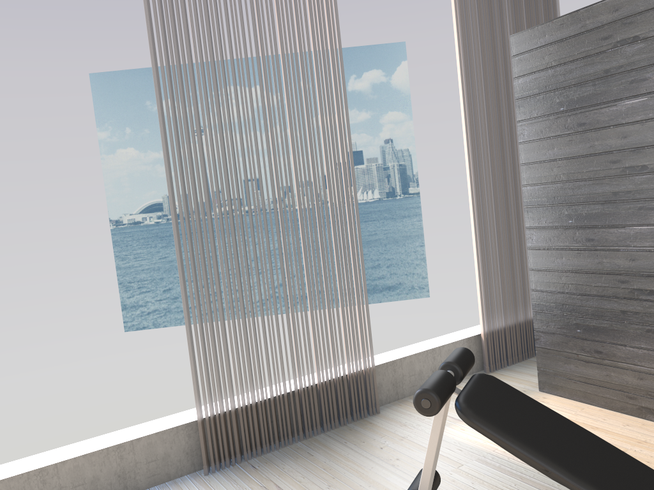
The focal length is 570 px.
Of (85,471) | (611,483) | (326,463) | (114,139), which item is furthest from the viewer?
(114,139)

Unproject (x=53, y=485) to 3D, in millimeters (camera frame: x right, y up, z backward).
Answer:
(-1226, -1078, -2538)

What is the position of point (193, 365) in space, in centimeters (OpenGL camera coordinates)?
(-66, -59, -279)

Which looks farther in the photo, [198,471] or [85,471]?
[198,471]

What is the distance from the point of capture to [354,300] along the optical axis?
10.8ft

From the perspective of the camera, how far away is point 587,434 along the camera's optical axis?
1713mm

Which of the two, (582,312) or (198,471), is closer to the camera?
(198,471)

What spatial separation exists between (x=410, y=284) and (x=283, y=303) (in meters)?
7.51

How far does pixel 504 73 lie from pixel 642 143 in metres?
1.45

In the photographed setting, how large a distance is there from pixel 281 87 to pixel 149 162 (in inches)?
1211

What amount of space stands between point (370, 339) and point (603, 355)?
1.28m

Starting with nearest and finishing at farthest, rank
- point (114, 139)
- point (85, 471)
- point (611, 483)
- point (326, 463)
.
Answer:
1. point (611, 483)
2. point (85, 471)
3. point (326, 463)
4. point (114, 139)

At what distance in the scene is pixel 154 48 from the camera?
107 inches

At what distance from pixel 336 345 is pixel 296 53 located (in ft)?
5.38

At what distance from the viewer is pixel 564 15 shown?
3.00 meters

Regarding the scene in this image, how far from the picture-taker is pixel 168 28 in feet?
8.90

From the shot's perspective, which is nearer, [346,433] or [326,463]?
[326,463]

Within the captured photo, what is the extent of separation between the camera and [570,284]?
319 centimetres

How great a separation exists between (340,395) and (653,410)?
165cm

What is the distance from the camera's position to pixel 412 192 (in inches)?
1284

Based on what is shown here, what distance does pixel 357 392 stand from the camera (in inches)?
133

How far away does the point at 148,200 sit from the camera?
105 ft

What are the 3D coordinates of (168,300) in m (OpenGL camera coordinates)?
(-9.09, -3.18, -32.58)
